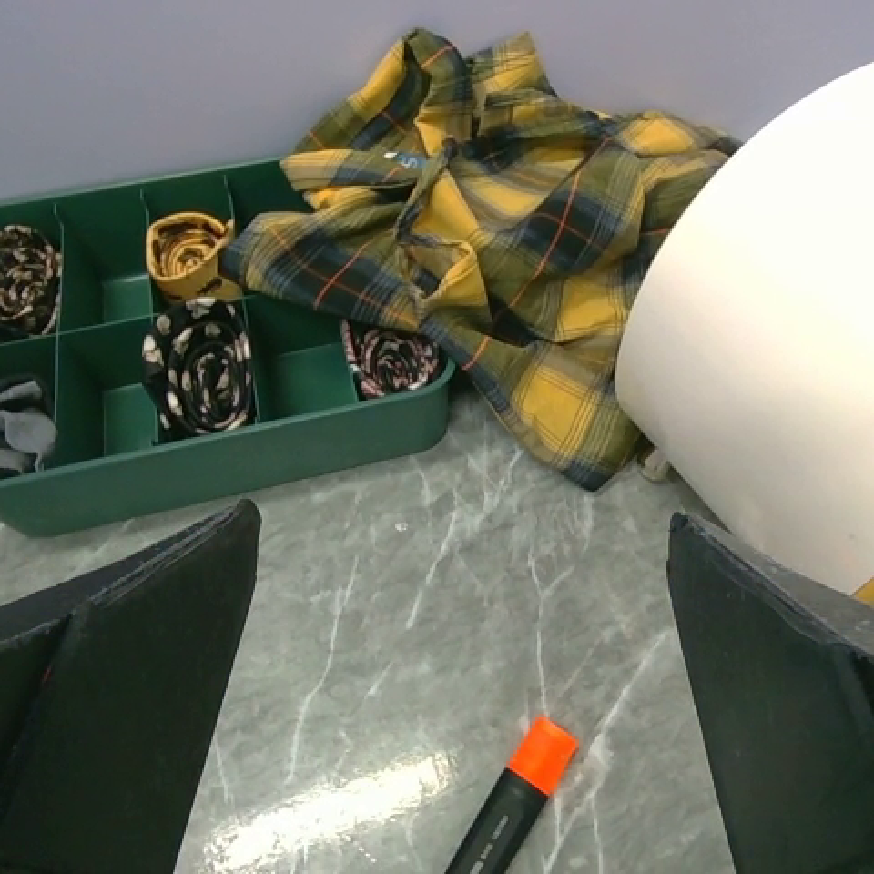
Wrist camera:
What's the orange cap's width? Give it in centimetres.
2.6
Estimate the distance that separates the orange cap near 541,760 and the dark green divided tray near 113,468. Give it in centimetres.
28.4
